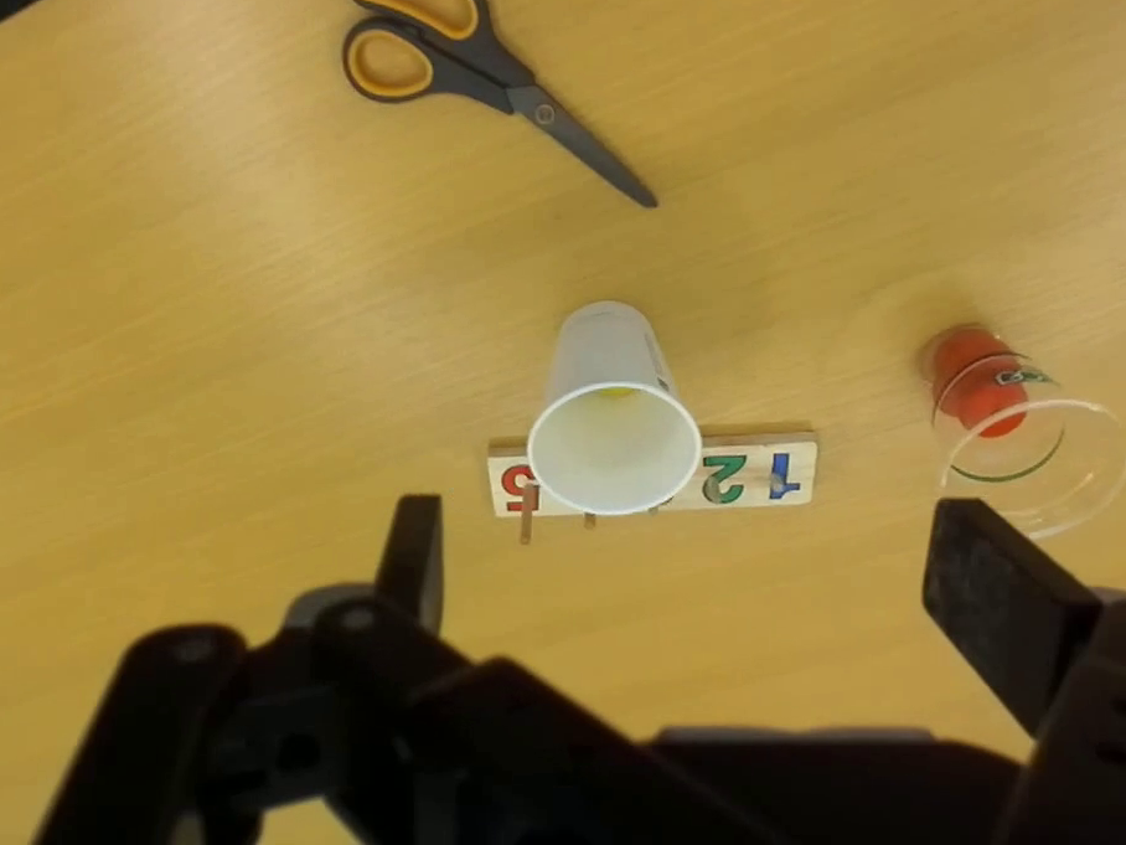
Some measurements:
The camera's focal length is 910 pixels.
Input: What width must the gripper clear to close on the white paper cup? Answer in a sentence.
Output: The real-world width of the white paper cup is close to 8.2 cm.
Input: Quick one: the scissors or the wooden number board, which is farther out from the camera? Answer in a sentence.
Output: Of the wooden number board and the scissors, the more distant from the viewpoint is the wooden number board.
Input: Can you tell how far the white paper cup is from the camera? Answer in a sentence.
Output: The white paper cup lies at roughly 53.4 cm from the camera.
